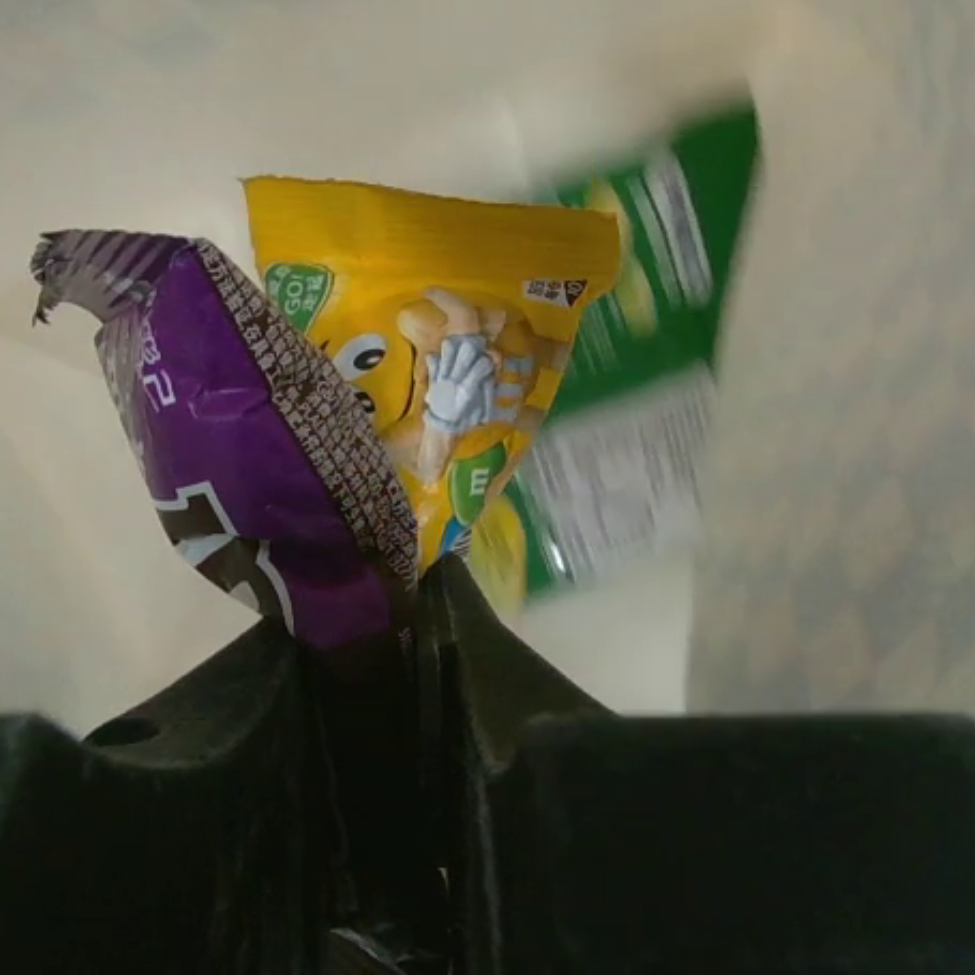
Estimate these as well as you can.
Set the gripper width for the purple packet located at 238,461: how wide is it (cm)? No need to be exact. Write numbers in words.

three centimetres

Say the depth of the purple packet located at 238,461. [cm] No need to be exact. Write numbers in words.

ten centimetres

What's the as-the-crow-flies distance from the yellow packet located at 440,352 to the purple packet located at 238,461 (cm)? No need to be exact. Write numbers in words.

four centimetres

